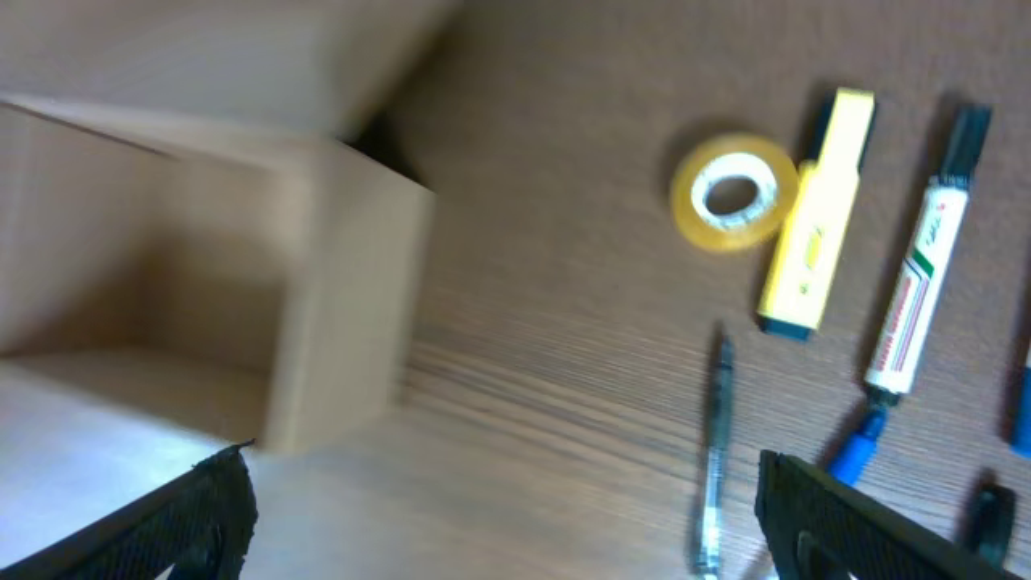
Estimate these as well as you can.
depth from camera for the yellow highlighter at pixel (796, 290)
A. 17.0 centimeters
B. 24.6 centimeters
B. 24.6 centimeters
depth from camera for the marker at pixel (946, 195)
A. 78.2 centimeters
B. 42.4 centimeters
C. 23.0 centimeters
C. 23.0 centimeters
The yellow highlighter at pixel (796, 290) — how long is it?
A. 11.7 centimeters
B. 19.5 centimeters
A. 11.7 centimeters
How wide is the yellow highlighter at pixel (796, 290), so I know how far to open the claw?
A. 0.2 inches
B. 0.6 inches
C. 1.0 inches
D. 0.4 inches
C. 1.0 inches
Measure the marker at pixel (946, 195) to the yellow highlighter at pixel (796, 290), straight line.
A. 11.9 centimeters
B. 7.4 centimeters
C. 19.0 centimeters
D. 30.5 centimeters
B. 7.4 centimeters
